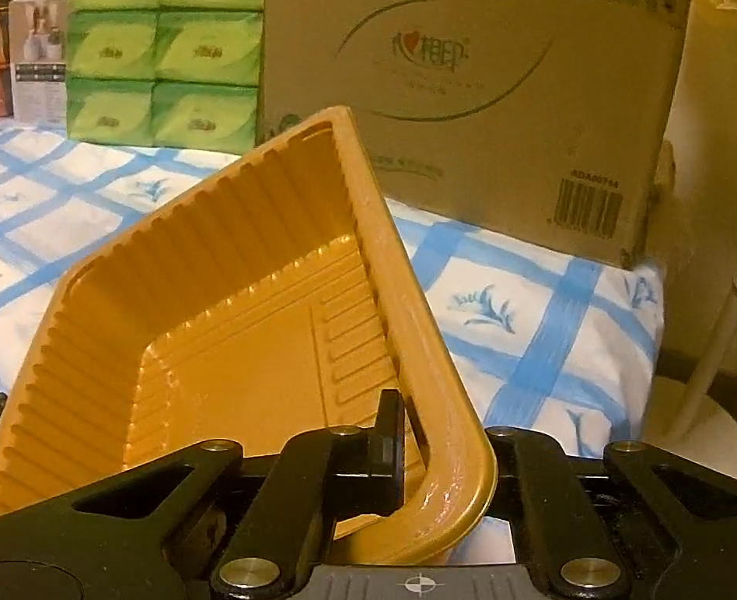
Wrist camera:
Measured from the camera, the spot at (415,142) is 0.509 m away.
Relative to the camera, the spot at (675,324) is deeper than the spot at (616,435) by 0.655 m.
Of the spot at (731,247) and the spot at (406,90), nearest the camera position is the spot at (406,90).
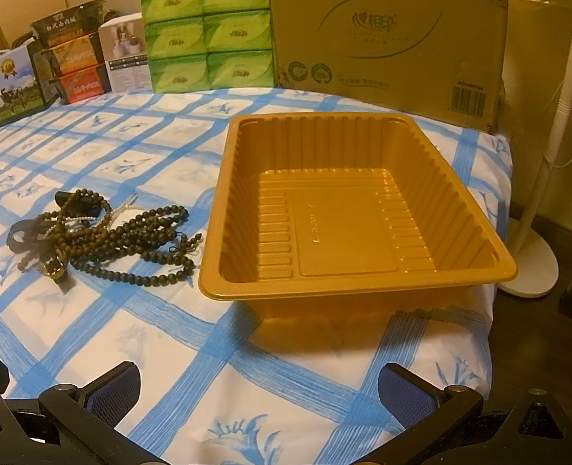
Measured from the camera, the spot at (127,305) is 0.282 m away.
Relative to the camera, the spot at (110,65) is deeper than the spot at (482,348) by 0.461 m.
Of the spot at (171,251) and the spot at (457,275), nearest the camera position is the spot at (457,275).
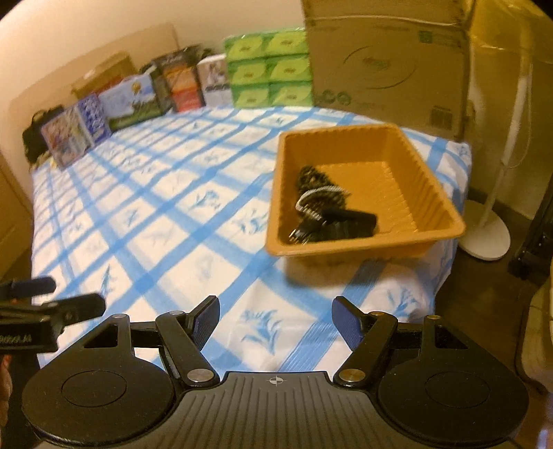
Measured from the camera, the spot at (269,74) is 0.638 m away.
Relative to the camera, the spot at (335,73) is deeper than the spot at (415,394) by 0.500 m.
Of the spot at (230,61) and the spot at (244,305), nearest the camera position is the spot at (244,305).
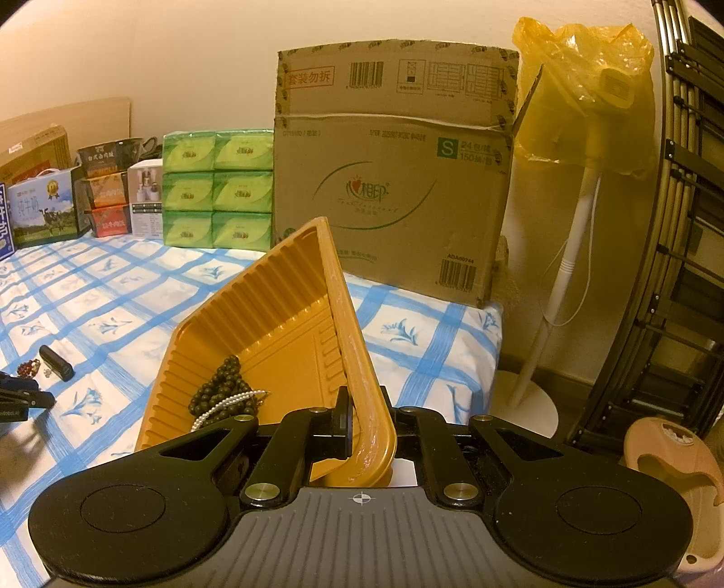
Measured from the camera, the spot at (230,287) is 0.326 m away.
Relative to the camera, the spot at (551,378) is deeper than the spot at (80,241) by 0.364 m.
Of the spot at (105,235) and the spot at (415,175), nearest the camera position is the spot at (415,175).
